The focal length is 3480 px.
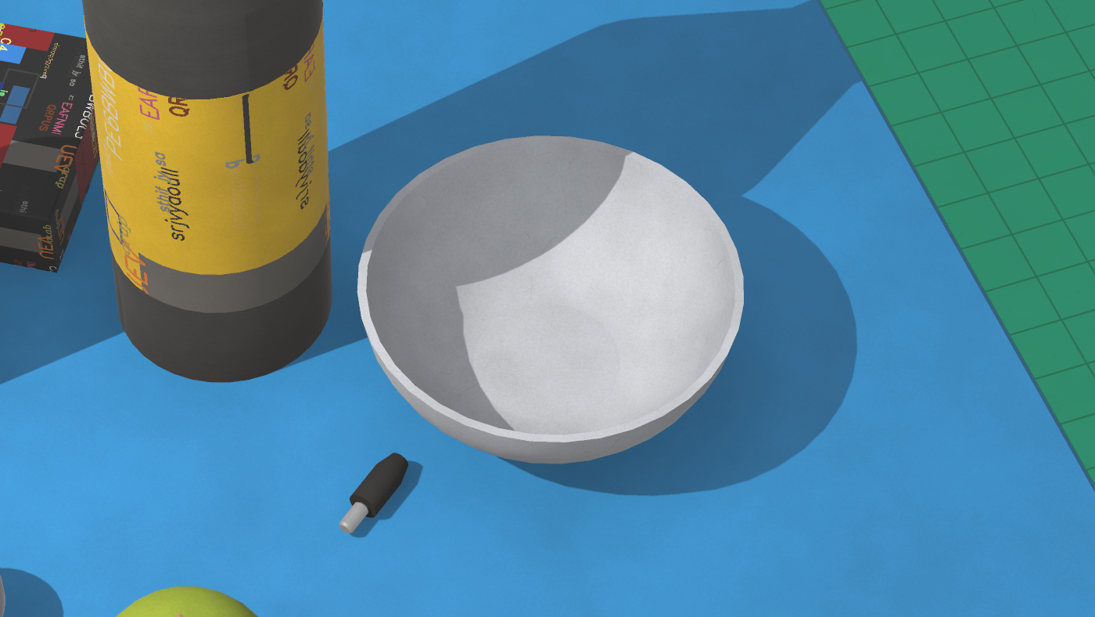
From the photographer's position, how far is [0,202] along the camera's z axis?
3.983 feet

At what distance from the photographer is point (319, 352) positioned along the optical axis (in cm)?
121.7

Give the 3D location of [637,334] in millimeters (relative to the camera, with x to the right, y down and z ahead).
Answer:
(31, 9, 1219)

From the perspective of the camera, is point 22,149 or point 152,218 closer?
point 152,218

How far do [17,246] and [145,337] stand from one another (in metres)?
0.062

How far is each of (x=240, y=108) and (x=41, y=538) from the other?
6.81 inches

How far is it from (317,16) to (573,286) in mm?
176

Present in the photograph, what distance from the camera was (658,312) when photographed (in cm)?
121.8

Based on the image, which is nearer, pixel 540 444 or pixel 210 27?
pixel 210 27

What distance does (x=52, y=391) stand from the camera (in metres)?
1.204

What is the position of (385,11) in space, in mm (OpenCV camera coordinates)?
(-61, -112, 1315)

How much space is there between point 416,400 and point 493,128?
6.48 inches

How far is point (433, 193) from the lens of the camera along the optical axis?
1.210 m

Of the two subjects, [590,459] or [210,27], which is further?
[590,459]

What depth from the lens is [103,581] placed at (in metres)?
1.157

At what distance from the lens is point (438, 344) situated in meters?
1.211

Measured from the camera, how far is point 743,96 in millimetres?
1294

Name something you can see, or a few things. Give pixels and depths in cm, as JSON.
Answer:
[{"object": "plug", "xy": [375, 491], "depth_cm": 117.0}]
